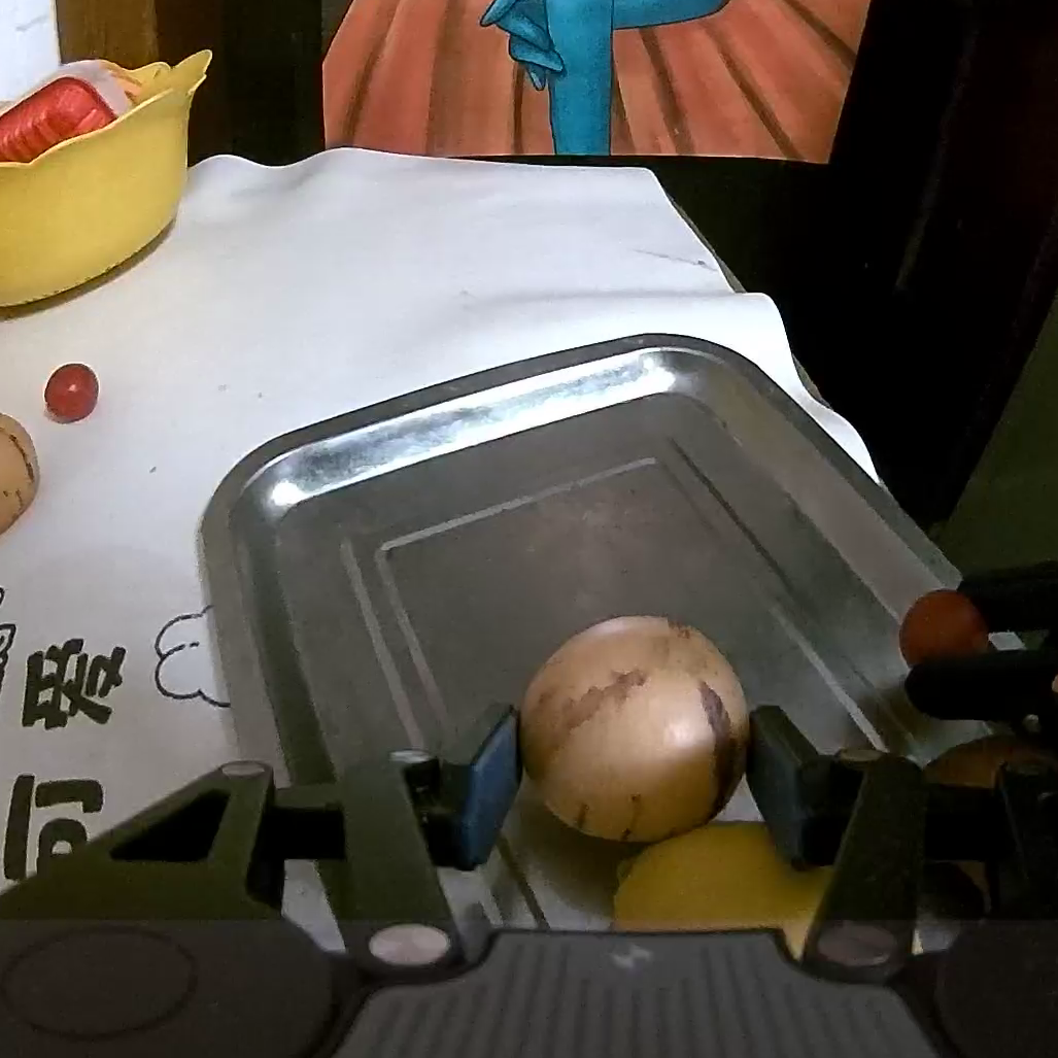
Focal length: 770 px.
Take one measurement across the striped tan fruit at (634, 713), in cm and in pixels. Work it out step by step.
Physical span ≈ 4.5 cm
Edge pixels: (634, 615), (634, 844)
Span in the image = 844 - 615 = 229 px
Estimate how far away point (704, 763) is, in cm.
13.6
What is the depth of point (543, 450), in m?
0.262
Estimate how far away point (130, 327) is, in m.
0.305
